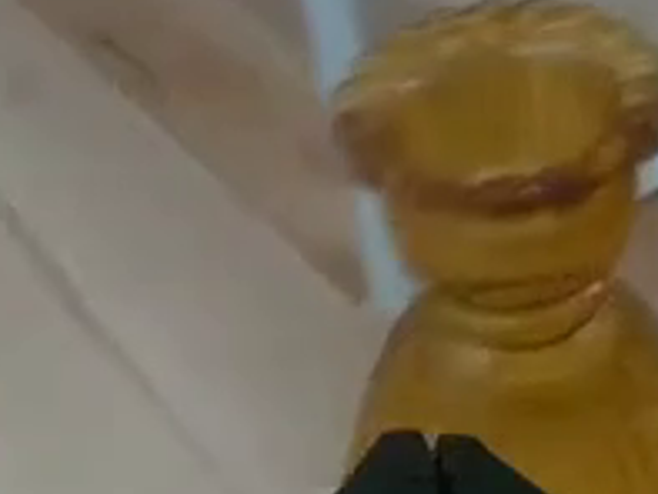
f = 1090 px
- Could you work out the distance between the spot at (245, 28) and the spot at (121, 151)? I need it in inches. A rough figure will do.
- That's roughly 2in.
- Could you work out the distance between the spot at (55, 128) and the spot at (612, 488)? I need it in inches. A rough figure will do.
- That's roughly 8in.
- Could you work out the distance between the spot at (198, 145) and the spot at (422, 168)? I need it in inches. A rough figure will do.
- That's roughly 7in.
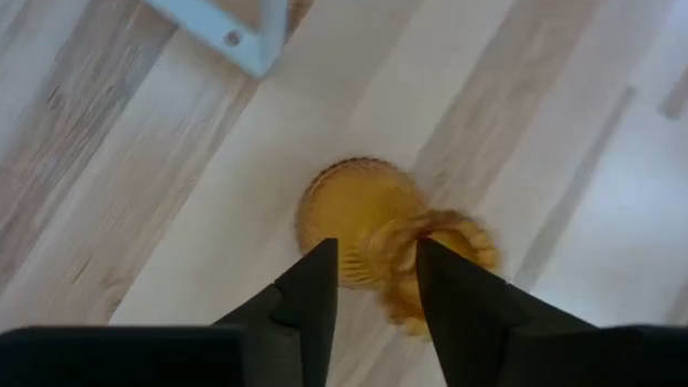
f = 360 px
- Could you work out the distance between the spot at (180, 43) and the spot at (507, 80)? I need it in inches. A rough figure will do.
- That's roughly 7in.
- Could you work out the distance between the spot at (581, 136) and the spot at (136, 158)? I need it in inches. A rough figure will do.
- That's roughly 10in.
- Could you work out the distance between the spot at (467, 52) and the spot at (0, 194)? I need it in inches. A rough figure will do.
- That's roughly 10in.
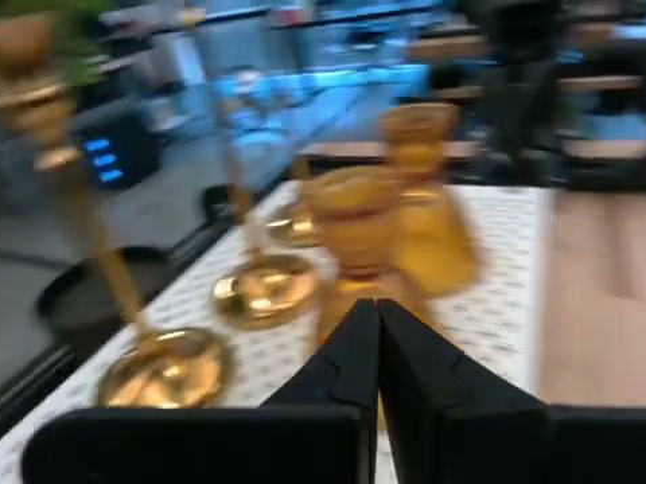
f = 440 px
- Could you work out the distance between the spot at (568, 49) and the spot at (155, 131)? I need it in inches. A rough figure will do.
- That's roughly 154in.
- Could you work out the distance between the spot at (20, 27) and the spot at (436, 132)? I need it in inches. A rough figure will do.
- That's roughly 7in.
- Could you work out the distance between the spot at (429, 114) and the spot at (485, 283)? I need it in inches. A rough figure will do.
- That's roughly 4in.
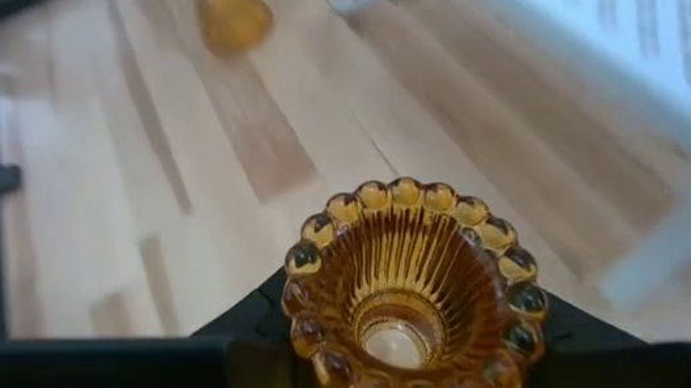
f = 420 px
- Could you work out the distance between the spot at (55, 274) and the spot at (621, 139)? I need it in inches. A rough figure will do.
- That's roughly 15in.
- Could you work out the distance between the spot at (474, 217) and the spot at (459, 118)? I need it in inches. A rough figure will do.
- That's roughly 9in.
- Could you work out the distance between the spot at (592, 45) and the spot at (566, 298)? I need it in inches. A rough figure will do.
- That's roughly 6in.
